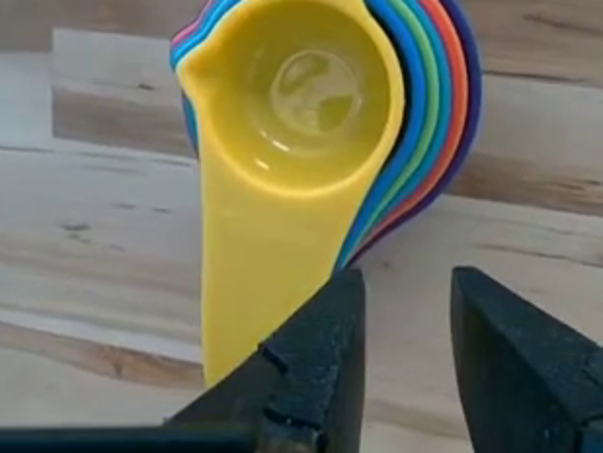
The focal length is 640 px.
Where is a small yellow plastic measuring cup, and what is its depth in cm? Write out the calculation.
Location: (291, 75)
Opposite edges: (202, 174), (385, 158)
Apparent size = sqrt((385 - 202)^2 + (174 - 158)^2) = 184 px
Real size ≈ 4.9 cm
Distance from the camera = focal length * real size / apparent size = 640 * 4.9 / 184 = 17.0 cm
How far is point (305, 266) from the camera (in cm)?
17.0
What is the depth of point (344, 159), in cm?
16.8
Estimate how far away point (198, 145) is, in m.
0.173
